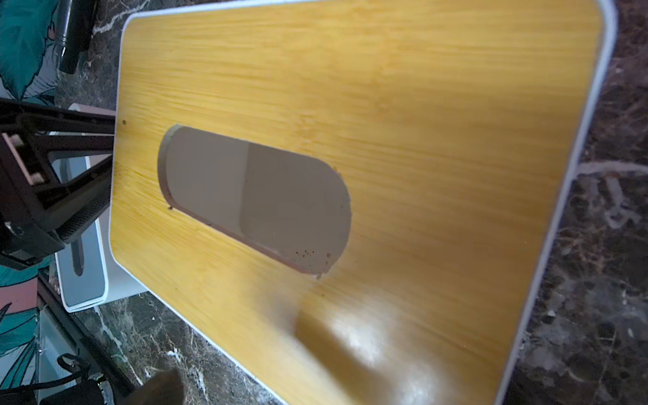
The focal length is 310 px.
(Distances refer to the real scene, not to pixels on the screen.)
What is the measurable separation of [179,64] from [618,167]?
7.47 inches

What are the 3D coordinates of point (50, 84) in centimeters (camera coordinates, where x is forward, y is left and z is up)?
(53.3, 44.8, 18.1)

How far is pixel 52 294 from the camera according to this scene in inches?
21.47

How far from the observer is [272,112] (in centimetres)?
10.6

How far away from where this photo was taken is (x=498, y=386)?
0.068m

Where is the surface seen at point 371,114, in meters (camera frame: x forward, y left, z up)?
(0.085, -0.013, 0.022)

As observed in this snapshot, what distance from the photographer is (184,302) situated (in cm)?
13.6

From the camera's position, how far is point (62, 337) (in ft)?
1.696

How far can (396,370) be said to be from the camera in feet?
0.267

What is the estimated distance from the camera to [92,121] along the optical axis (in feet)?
0.636

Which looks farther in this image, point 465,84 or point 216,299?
point 216,299

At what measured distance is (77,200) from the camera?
0.171m

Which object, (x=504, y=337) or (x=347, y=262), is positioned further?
(x=347, y=262)

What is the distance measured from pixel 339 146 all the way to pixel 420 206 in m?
0.029

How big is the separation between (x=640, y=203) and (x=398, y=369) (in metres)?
0.127

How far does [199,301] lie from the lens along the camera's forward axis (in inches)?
5.12

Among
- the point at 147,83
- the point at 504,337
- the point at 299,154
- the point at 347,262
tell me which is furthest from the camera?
the point at 147,83

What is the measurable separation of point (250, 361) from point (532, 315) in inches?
5.19

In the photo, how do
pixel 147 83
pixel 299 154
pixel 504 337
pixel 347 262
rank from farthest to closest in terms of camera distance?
pixel 147 83, pixel 299 154, pixel 347 262, pixel 504 337

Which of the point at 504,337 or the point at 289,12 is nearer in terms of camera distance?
the point at 504,337

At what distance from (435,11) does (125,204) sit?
16.1 centimetres

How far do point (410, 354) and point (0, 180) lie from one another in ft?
0.633

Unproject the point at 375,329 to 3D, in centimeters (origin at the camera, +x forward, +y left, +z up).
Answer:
(8.4, -1.4, -3.2)
